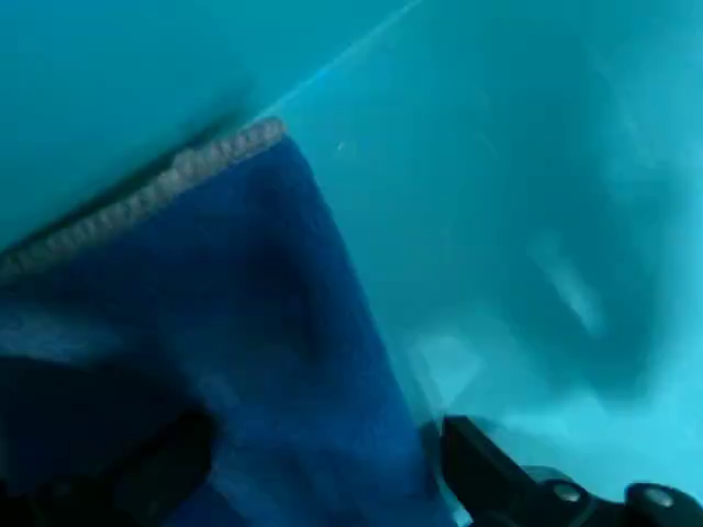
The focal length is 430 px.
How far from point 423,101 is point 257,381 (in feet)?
0.296

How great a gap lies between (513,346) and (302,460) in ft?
0.240

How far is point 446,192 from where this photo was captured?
4.41 inches

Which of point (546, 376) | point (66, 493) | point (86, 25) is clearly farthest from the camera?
point (546, 376)

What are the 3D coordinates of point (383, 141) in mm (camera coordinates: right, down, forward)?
(8, -33, 109)

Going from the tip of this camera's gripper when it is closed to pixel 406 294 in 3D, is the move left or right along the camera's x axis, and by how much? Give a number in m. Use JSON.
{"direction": "right", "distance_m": 0.024}

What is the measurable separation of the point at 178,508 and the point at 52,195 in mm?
98

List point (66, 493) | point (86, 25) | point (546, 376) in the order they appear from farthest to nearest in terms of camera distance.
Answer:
point (546, 376), point (66, 493), point (86, 25)

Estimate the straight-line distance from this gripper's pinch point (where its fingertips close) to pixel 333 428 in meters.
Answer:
0.029

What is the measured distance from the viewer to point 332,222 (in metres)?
0.113

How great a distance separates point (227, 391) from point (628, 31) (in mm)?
139

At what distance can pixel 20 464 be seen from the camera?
0.128 meters

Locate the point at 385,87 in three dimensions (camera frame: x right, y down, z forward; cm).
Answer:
(0.8, -4.5, 10.5)

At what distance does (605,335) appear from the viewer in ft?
0.402

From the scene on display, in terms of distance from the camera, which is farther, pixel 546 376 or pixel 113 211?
pixel 546 376

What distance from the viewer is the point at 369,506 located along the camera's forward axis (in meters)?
0.136

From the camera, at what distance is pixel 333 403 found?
4.94 inches

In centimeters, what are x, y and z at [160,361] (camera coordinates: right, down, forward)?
(-5.6, 2.7, 12.4)

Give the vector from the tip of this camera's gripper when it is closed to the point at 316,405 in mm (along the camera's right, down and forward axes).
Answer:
(-3, -10, -30)

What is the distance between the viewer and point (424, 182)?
0.367 feet

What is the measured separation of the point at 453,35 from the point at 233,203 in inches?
2.67

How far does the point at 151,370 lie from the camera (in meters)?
0.125

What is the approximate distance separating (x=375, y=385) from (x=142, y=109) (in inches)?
3.57

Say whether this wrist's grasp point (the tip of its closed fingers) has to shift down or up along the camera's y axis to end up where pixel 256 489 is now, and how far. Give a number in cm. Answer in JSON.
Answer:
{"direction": "down", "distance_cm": 2.0}

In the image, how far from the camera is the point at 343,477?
0.434 feet

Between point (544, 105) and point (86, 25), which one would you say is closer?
point (86, 25)

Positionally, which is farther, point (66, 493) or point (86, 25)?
point (66, 493)
